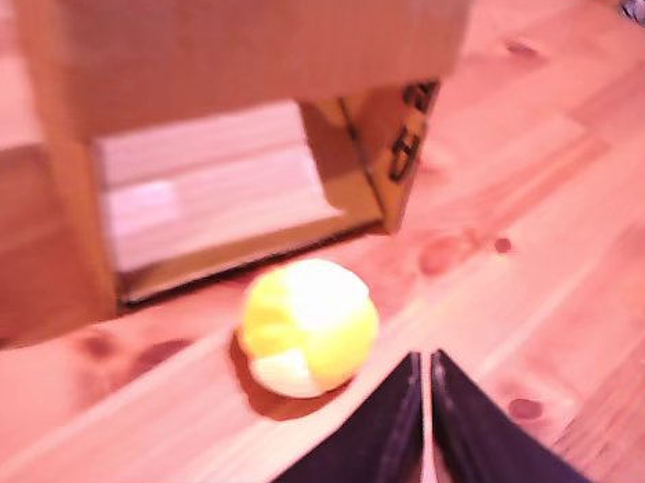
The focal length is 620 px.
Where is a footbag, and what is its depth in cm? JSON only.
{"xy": [310, 326], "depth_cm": 24.5}
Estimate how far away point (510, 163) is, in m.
0.414
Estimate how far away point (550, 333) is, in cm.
32.4
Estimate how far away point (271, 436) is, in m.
0.257
